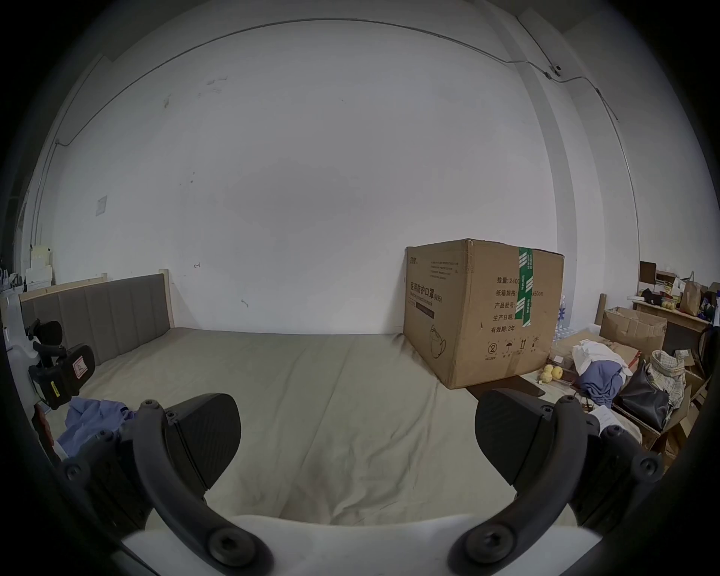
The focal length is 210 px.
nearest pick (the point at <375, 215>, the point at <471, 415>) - the point at <471, 415>
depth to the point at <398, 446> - 40.0cm
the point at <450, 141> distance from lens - 109.6cm
